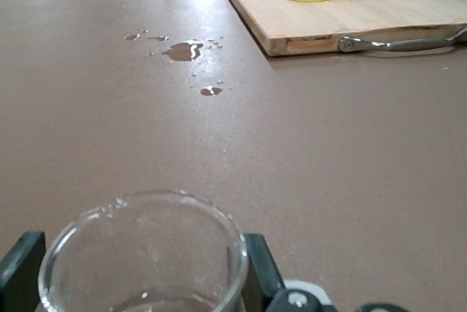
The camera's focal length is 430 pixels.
- the small spill stain near 186,50 lateral side vs the fingertips: Right
- fingers-to-wooden cutting board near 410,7 vertical offset, tool frame: Up: 11.3 cm
- fingers to the small spill stain near 186,50 forward along the approach axis: 25.8 cm
- side offset from the jaws to the wooden cutting board: Right: 24.6 cm
